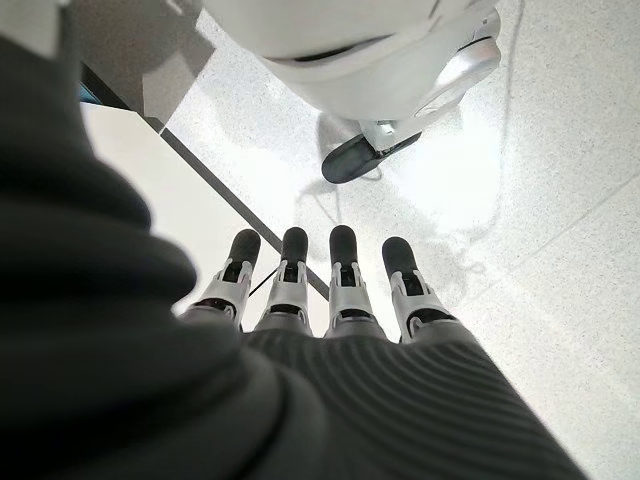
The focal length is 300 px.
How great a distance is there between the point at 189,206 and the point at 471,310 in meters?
0.519

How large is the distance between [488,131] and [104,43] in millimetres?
772

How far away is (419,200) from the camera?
20.58 inches

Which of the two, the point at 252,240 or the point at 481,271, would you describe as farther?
the point at 481,271

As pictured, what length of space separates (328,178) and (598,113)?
0.400 metres

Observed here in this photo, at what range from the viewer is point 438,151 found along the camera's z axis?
1.634 feet

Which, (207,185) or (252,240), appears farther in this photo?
(207,185)

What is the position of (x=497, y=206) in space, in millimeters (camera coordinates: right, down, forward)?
(334, -58, 490)

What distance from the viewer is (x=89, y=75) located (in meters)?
0.649

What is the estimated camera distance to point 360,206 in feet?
1.821

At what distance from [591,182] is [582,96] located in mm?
126

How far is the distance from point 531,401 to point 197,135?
81.6cm

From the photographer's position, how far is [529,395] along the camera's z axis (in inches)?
21.15

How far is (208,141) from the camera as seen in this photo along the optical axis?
2.018 ft

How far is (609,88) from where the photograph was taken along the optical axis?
41.1cm

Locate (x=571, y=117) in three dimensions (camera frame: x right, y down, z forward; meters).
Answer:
(0.409, -0.183, 0.434)

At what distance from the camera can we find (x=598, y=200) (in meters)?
0.446

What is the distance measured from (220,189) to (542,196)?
1.824 ft

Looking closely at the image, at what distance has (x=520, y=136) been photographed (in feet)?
1.507

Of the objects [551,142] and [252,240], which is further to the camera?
[551,142]

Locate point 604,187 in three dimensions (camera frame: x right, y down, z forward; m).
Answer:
(0.466, -0.081, 0.440)
